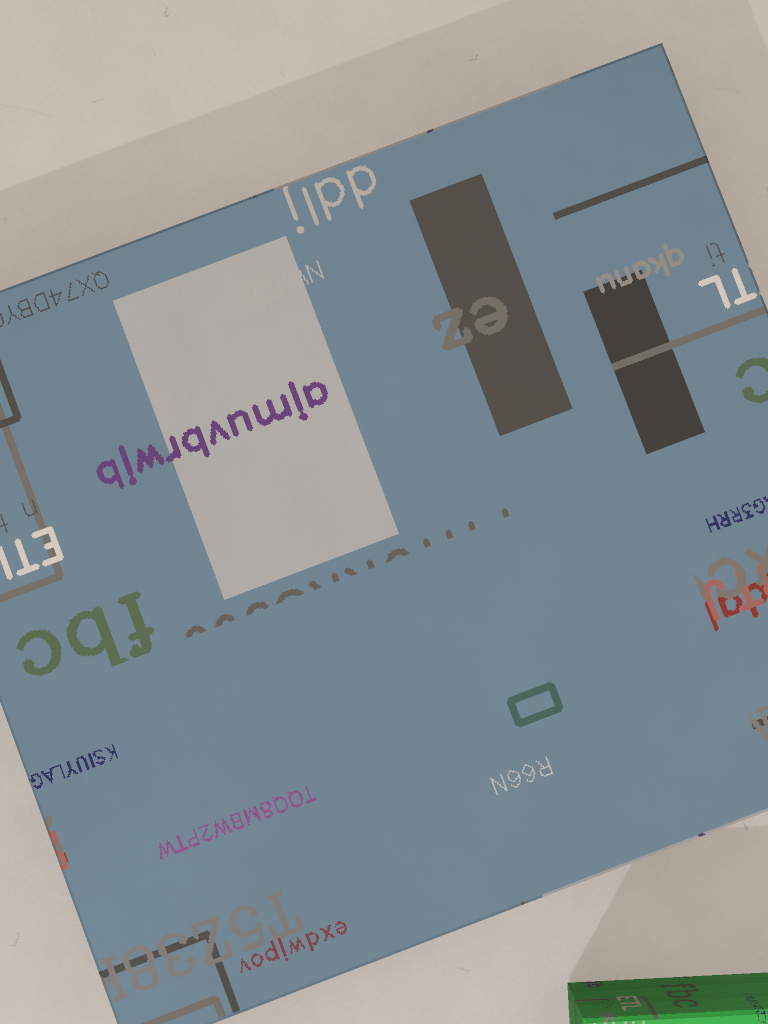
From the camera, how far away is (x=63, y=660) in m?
0.304

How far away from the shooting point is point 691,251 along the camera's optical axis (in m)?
0.308

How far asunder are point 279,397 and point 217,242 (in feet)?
0.126

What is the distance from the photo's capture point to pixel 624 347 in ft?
1.008

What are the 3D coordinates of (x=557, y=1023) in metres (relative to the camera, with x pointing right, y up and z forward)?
(0.042, -0.123, 0.325)

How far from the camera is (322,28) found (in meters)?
0.336

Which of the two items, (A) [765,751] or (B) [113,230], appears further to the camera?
(B) [113,230]

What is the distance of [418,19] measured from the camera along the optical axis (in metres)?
0.336

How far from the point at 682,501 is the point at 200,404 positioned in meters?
0.111

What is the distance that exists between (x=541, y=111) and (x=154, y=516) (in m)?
0.128

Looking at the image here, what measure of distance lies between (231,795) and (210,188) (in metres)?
0.147

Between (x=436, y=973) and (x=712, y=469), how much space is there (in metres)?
0.137

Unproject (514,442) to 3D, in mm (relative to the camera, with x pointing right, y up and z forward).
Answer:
(30, 16, 306)

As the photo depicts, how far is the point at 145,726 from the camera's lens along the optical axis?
0.996ft

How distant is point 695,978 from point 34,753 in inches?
6.47

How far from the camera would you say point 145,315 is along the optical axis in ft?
1.009

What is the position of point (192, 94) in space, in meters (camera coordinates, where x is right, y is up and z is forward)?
(-0.048, 0.104, 0.336)

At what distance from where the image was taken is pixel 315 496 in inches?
12.04

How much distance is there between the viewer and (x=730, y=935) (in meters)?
0.326

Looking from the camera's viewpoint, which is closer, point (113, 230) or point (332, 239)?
point (332, 239)
